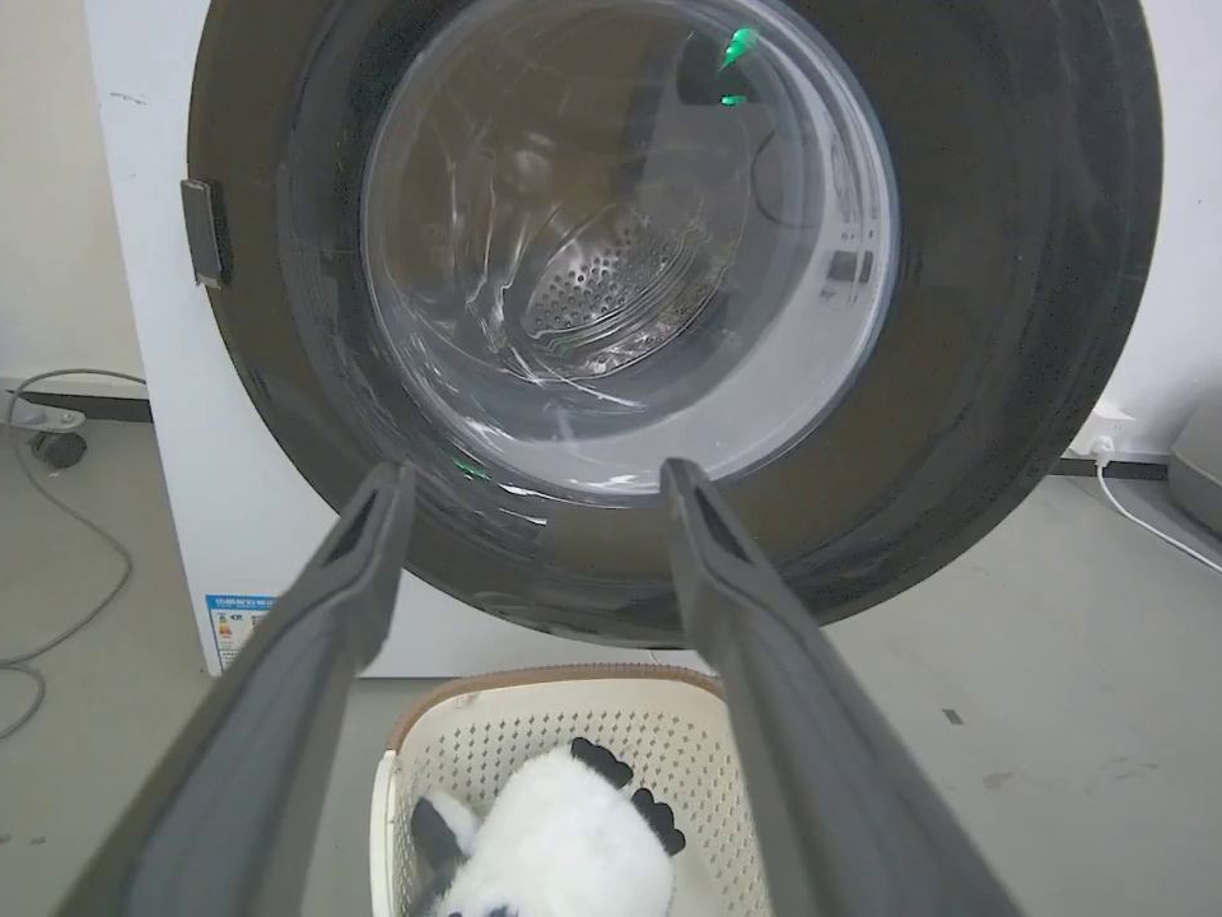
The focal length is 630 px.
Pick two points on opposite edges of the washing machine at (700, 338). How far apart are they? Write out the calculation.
Actual span: about 57.5 cm
Edges: (139, 338), (1125, 338)
Span in pixels = 1125 - 139 = 986 px
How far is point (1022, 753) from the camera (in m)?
0.690
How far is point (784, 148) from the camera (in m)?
0.420
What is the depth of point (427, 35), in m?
0.361
